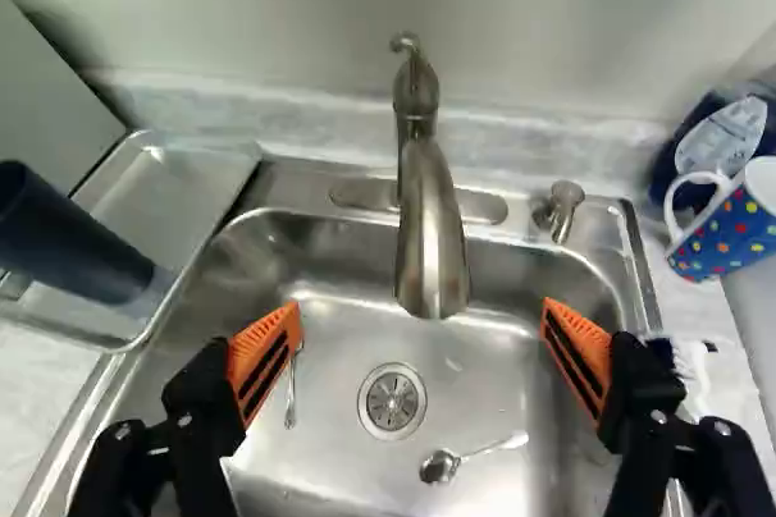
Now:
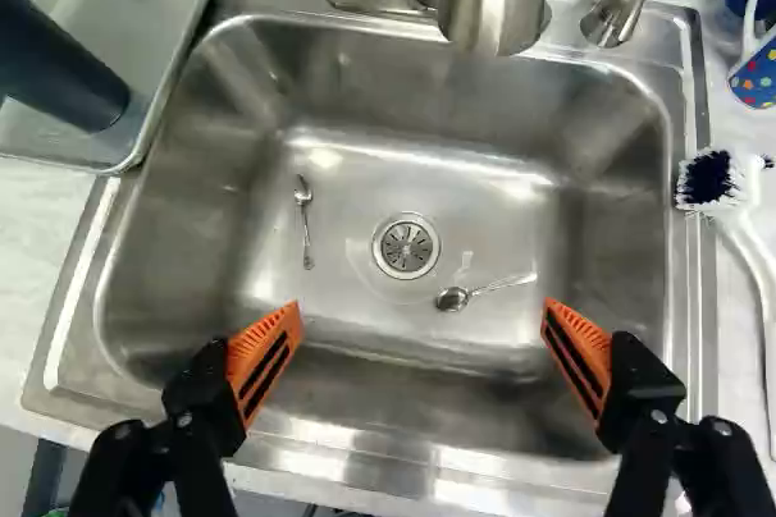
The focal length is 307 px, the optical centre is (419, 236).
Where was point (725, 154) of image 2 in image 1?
[668, 342]
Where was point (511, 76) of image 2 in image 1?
[479, 254]
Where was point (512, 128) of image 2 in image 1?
[489, 288]
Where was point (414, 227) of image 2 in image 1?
[400, 378]
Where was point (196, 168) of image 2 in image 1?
[197, 332]
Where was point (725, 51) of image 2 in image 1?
[659, 231]
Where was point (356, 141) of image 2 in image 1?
[349, 294]
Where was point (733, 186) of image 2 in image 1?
[681, 374]
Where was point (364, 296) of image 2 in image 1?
[344, 462]
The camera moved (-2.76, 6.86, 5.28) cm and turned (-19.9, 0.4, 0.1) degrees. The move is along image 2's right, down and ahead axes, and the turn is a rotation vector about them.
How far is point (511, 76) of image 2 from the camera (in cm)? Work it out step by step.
Same point in image 1: (479, 254)
Lens distortion: small
Without the rotation = (479, 254) rotated by (19.9, -0.4, -0.1) degrees = (479, 145)
Shift in y = 145 - 76 = 69 px
Pixels from centre = 145 - 236 = -91 px
Depth = (focal length × move down - pixels from centre × move ahead) / shift = (307 × 6.86 - (-91) × 5.28) / 69 = (2106.02 - (-480.48)) / 69 = 2586.5 / 69 = 37.5 cm
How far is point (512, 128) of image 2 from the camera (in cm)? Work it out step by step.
Same point in image 1: (489, 288)
Lens distortion: small
Without the rotation = (489, 288) rotated by (19.9, -0.4, -0.1) degrees = (487, 180)
Shift in y = 180 - 128 = 52 px
Pixels from centre = 180 - 236 = -56 px
Depth = (focal length × move down - pixels from centre × move ahead) / shift = (307 × 6.86 - (-56) × 5.28) / 52 = (2106.02 - (-295.68)) / 52 = 2401.7 / 52 = 46.2 cm
